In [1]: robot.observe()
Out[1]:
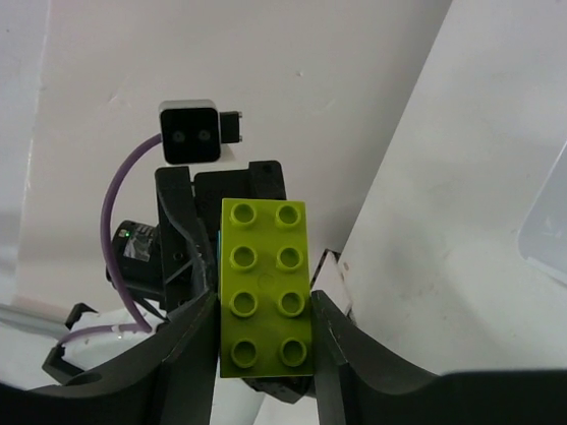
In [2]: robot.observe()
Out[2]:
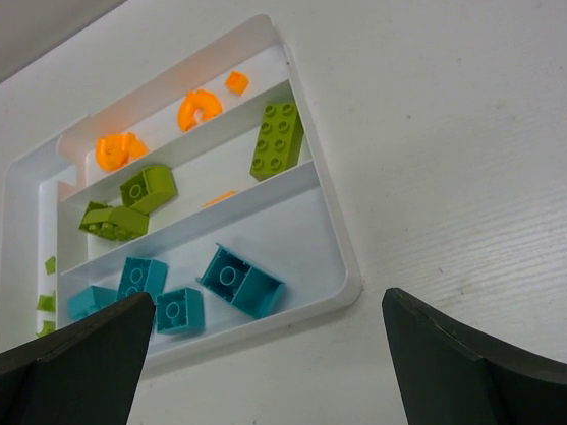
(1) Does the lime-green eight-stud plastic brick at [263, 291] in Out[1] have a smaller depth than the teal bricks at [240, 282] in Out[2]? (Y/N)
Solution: Y
